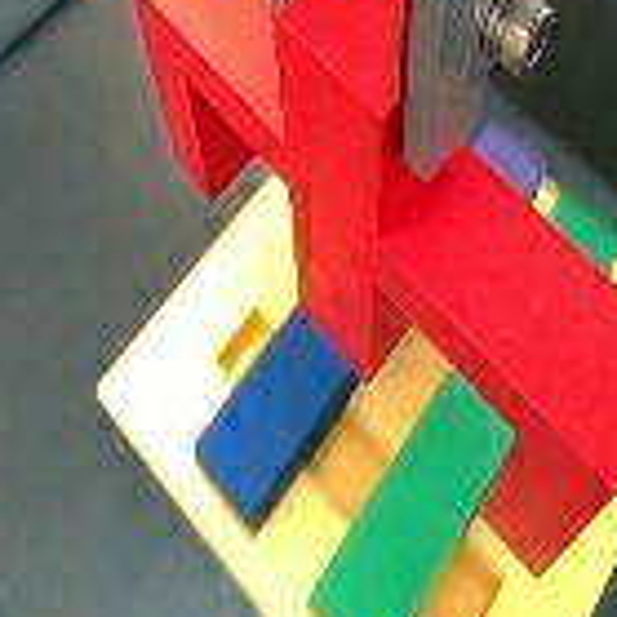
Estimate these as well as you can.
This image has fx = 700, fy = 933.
pixel (614, 397) z distance from camera - 14.4 cm
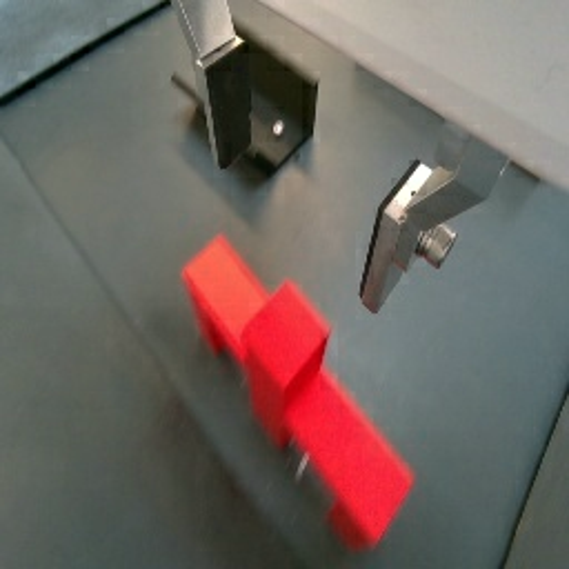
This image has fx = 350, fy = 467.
pixel (210, 378) z distance from camera - 26.2 cm
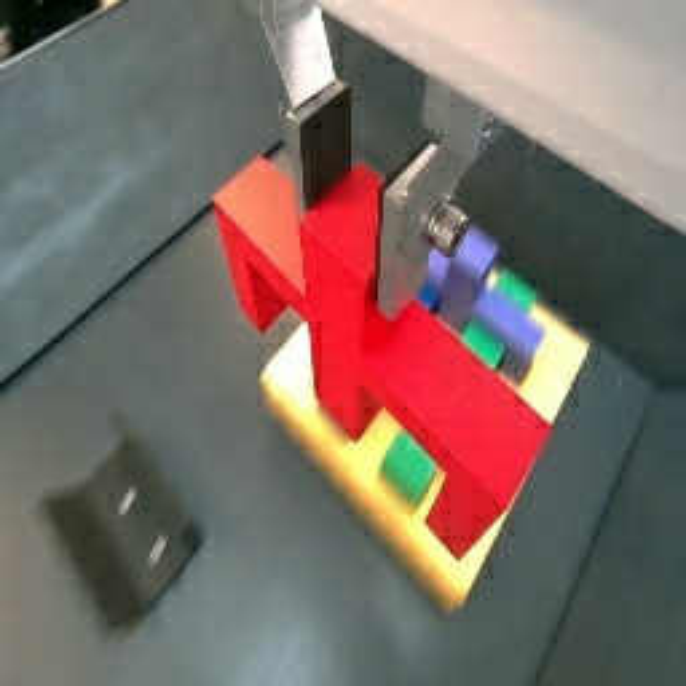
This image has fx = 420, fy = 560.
pixel (365, 338) z distance from camera - 15.5 cm
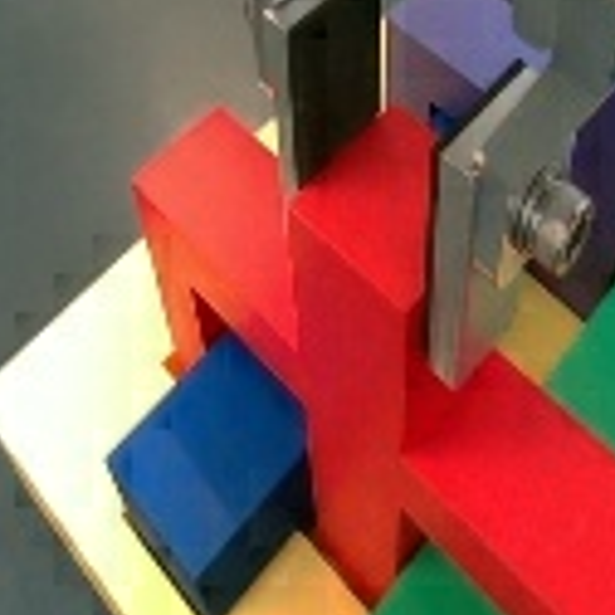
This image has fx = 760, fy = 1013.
pixel (119, 197) z distance from camera - 35.2 cm
